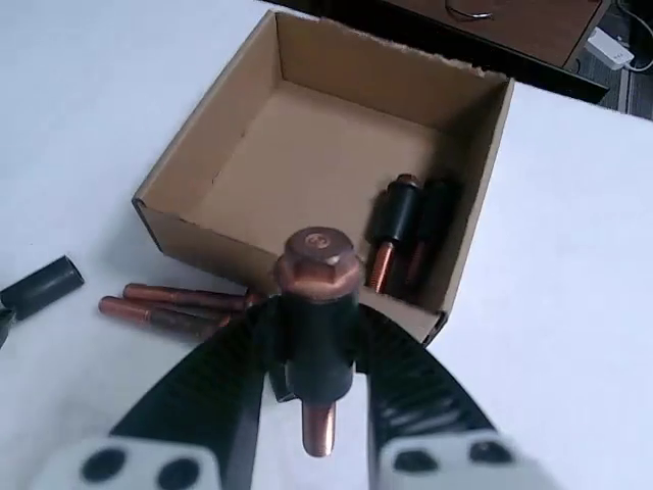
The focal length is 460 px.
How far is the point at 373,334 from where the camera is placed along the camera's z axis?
0.390 ft

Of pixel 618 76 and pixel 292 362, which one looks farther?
pixel 618 76

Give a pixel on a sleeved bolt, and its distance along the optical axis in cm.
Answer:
(317, 267), 11.1 cm

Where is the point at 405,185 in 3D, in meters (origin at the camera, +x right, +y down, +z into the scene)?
(0.040, -0.034, 0.263)

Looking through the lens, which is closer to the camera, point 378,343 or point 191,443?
point 191,443

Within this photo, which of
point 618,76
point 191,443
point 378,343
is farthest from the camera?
point 618,76

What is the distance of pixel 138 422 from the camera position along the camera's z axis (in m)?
0.08

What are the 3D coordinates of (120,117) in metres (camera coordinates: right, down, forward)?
(-0.144, -0.085, 0.310)

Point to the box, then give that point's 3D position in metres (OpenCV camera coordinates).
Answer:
[195,234], at (-0.068, -0.005, 0.224)

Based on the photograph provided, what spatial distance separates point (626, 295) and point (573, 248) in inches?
1.49

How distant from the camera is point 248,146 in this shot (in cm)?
29.9

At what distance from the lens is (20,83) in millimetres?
323

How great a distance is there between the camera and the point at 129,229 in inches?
10.50

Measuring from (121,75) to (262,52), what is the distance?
115mm

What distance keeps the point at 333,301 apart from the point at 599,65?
1.80 meters

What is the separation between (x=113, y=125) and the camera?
30.6 centimetres

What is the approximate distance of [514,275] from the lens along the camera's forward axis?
26.5 centimetres

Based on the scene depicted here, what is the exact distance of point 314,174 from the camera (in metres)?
0.29

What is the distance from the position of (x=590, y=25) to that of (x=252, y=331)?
1.20 meters
